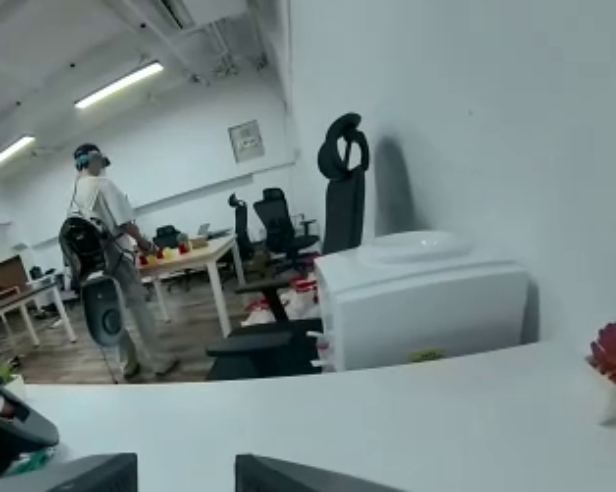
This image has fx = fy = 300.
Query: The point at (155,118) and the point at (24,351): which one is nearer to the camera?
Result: the point at (24,351)
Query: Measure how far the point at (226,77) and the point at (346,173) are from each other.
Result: 4.41 m
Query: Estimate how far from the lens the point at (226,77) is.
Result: 4.38 m
